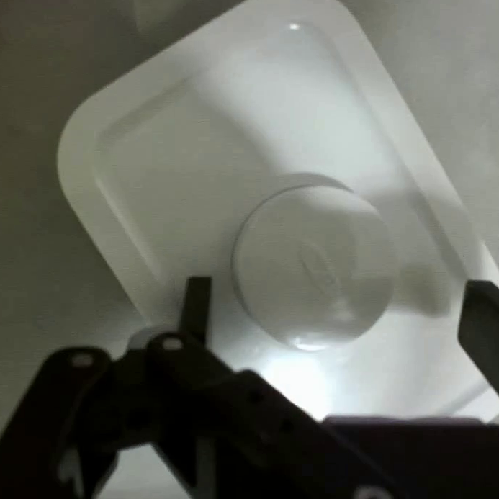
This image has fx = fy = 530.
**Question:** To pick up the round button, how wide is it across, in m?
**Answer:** I'd put it at 0.049 metres.

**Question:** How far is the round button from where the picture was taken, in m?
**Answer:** Its depth is about 0.157 metres.

